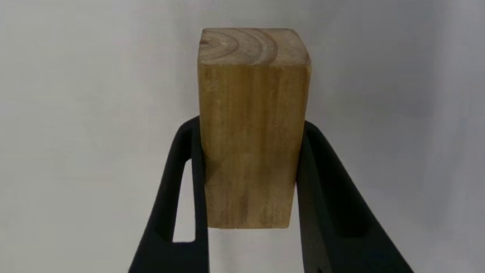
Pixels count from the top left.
Can you estimate how long the light-wood arched block at 250,128 is? Use a full sentence.
Answer: The actual length of the light-wood arched block at 250,128 is close to 2.6in.
Judging by the image, how wide do you think the light-wood arched block at 250,128 is? Use a full sentence.
Answer: The width of the light-wood arched block at 250,128 is 1.2in.
